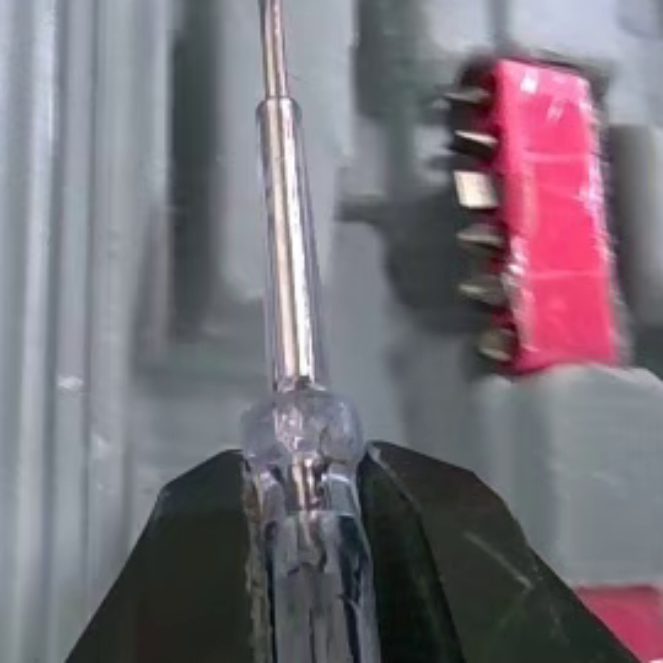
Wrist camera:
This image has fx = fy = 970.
Q1. Please work out how wide the red bit holder is.
A. 2.0 cm
B. 9.1 cm
C. 19.5 cm
D. 4.3 cm
A1. A. 2.0 cm

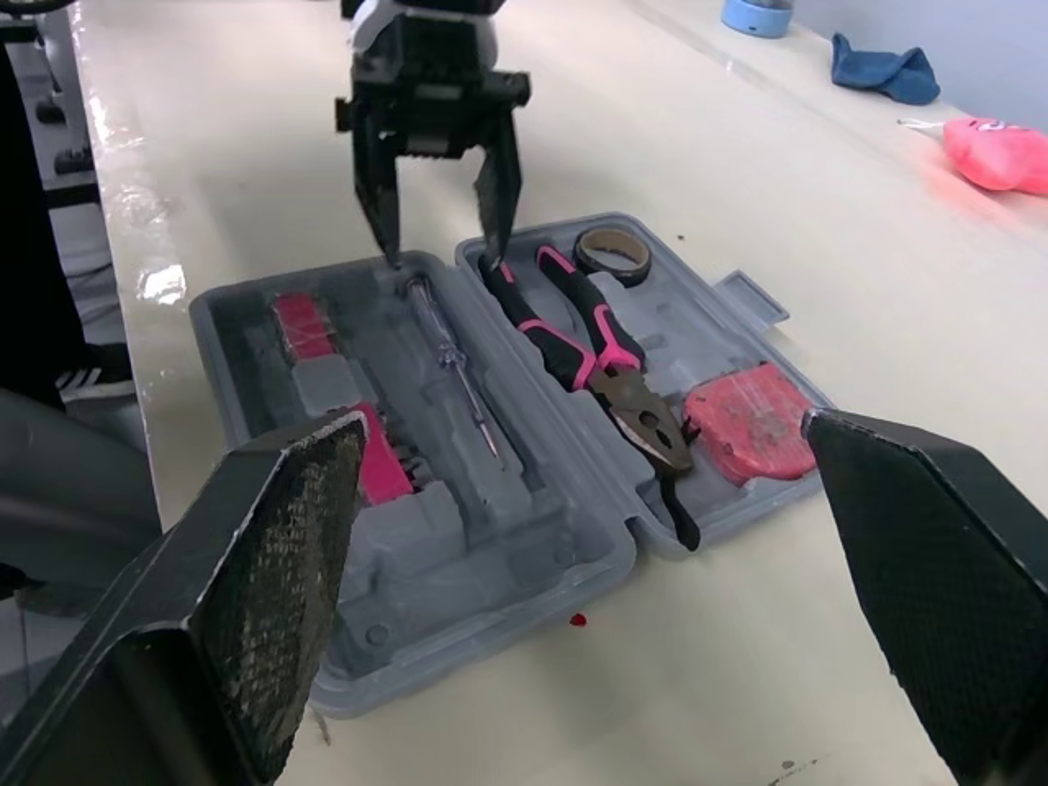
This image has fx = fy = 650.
Q2. Please work out how wide the tape roll is.
A. 8.7 cm
B. 2.9 cm
C. 4.2 cm
D. 6.0 cm
A2. C. 4.2 cm

